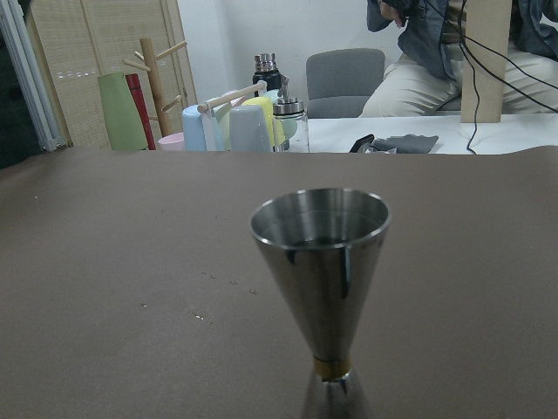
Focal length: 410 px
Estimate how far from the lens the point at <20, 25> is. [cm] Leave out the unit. 71.5
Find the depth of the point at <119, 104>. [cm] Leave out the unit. 77.4
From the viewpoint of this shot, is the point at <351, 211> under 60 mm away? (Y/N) N
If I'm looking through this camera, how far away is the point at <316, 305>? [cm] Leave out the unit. 13.4
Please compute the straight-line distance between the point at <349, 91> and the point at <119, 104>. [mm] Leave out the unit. 1708
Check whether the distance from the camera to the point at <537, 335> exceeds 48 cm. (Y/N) N
